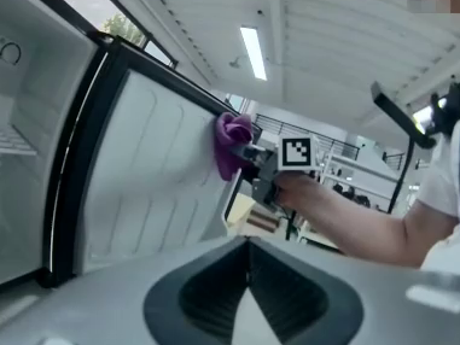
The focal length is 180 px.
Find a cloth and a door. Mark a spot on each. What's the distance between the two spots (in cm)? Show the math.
Cloth: at (231, 142), depth ≈ 36.6 cm
Door: at (158, 173), depth ≈ 30.6 cm
Difference in the image plane ≈ 13.8 cm
Depth difference = 36.6 - 30.6 = 6.0 cm
Total distance = √(difference in the image plane² + depth difference²) = √(13.8² + 6.0²) = 15.0 cm
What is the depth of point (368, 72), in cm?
207.2
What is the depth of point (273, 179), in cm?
32.7
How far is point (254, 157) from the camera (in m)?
0.354
